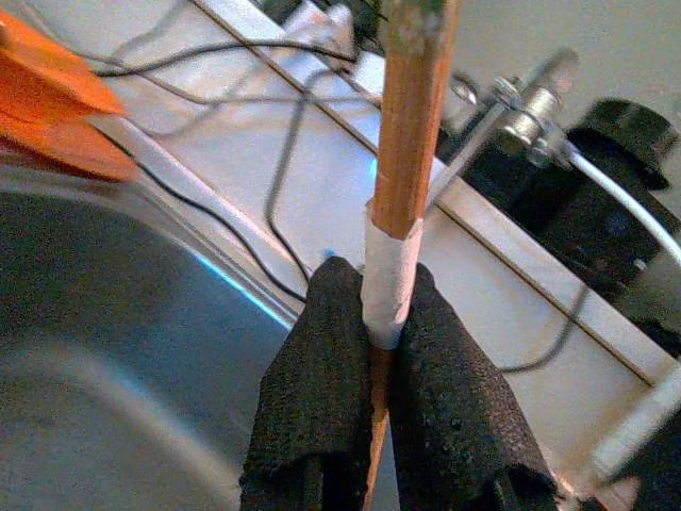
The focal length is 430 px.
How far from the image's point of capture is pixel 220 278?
1.384 ft

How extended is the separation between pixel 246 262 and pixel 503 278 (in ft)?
0.997

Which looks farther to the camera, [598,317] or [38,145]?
[598,317]

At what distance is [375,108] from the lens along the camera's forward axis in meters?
0.473

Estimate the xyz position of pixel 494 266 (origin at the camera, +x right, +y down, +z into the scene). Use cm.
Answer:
(18.3, 1.8, 50.6)

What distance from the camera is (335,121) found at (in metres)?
0.499

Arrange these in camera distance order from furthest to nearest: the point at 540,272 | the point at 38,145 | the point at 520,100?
1. the point at 540,272
2. the point at 38,145
3. the point at 520,100

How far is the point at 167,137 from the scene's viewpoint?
51.2cm

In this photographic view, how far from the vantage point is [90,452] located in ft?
1.185

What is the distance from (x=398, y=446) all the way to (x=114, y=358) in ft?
1.380

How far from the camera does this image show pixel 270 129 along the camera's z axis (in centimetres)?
50.2

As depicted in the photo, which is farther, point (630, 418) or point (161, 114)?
point (161, 114)

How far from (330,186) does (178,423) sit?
0.997ft

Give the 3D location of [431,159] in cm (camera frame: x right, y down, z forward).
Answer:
(1.3, -1.3, 6.0)

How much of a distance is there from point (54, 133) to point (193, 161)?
17.5 cm

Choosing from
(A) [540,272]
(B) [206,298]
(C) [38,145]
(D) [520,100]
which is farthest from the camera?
(A) [540,272]

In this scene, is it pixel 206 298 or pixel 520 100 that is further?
pixel 206 298

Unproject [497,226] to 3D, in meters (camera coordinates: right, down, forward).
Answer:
(0.177, -0.028, 0.478)

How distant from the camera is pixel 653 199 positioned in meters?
0.528

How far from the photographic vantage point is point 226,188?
1.692ft

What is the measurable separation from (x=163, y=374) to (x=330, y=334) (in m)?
0.411

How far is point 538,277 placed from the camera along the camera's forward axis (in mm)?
484

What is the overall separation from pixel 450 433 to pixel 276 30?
0.509m
